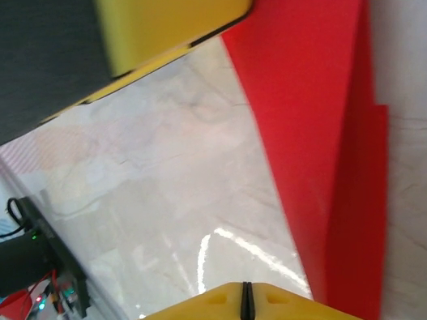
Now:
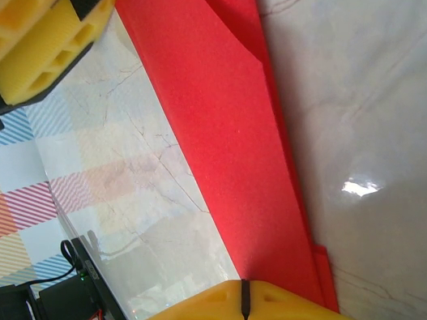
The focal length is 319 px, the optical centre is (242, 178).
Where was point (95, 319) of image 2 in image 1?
[45, 281]
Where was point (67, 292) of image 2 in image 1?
[17, 250]
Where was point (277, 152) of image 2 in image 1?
[354, 7]
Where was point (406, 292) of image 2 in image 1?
out of view
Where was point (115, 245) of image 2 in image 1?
[90, 186]
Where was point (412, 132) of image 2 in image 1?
out of view
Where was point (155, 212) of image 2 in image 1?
[164, 126]
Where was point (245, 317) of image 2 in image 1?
on the gripper
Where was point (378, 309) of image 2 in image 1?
out of view
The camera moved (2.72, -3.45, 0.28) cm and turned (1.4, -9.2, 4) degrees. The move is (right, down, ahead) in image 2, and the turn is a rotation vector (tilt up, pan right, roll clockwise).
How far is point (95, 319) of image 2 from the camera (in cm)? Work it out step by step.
Same point in image 1: (45, 281)
Lens distortion: small
With the camera's turn undone = (45, 281) rotated by (-1.4, 9.2, -4) degrees = (116, 292)
Disparity in y = 292 - 319 = -27 px
Pixels from centre = 292 - 178 = 114 px
Depth = (focal length · move down - pixels from centre · move ahead) / disparity = (319 · (-3.45) - 114 · 0.28) / (-27) = (-1100.55 - 31.92) / (-27) = -1132.47 / (-27) = 41.9 cm
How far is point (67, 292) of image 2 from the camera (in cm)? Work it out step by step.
Same point in image 1: (17, 250)
Lens distortion: small
With the camera's turn undone = (17, 250) rotated by (-1.4, 9.2, -4) degrees = (90, 264)
Disparity in y = 264 - 292 = -28 px
Pixels from centre = 264 - 178 = 86 px
Depth = (focal length · move down - pixels from centre · move ahead) / disparity = (319 · (-3.45) - 86 · 0.28) / (-28) = (-1100.55 - 24.08) / (-28) = -1124.63 / (-28) = 40.2 cm
